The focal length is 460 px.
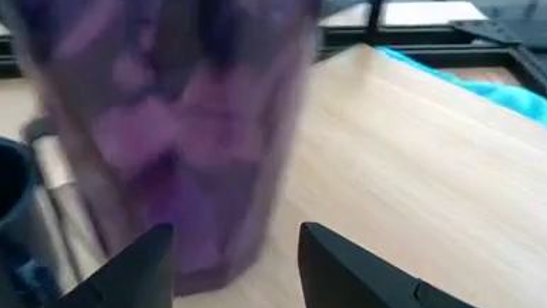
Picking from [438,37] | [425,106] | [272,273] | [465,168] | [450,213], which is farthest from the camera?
[438,37]

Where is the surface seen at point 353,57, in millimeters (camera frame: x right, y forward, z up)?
(45, 275, 55)

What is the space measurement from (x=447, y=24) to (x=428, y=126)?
0.432m

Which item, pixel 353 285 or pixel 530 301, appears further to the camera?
pixel 530 301

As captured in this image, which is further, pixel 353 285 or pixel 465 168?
pixel 465 168

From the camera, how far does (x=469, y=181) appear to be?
204 millimetres

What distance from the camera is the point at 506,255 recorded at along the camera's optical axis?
0.573 ft

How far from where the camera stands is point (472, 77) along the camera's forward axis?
0.547 meters

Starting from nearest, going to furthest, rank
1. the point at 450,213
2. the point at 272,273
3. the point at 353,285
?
the point at 353,285, the point at 272,273, the point at 450,213

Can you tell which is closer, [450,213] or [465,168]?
[450,213]

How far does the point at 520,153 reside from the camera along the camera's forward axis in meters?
0.222

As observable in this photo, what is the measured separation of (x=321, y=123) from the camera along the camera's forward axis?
225 millimetres

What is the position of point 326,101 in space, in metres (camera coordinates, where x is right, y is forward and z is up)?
(0.026, 0.239, 0.026)

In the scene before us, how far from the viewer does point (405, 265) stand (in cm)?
16.6

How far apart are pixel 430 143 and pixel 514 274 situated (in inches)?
2.75

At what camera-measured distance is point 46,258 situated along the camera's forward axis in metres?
0.269

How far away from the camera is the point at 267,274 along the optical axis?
0.156 meters

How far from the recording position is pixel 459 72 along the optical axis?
1.828 feet

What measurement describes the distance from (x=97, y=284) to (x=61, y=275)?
26.8 cm

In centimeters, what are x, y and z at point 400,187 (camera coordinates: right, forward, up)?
(5.0, 19.6, -1.4)

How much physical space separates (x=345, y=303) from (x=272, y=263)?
0.253 feet

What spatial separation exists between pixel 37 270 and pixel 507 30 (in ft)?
1.926

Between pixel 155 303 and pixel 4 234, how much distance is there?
0.658 feet
